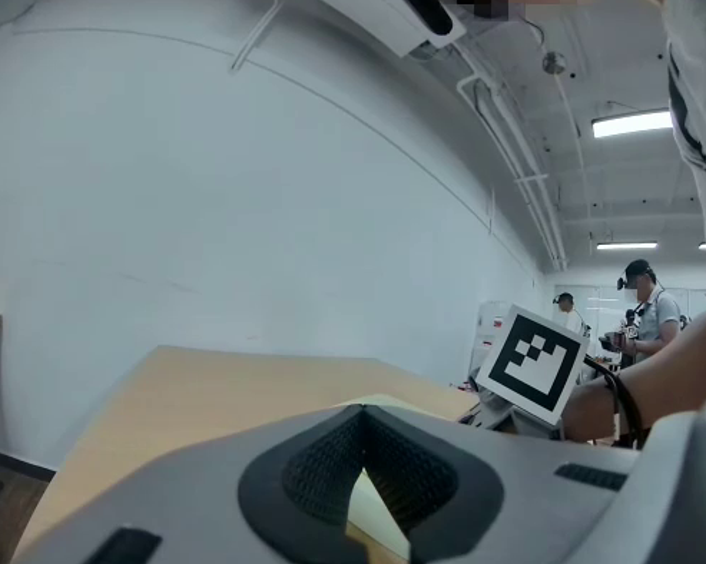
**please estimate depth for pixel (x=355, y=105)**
120.3 cm

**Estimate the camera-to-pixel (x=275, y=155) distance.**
93.3 cm

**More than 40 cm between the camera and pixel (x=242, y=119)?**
yes

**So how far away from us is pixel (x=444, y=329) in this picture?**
168.4 cm

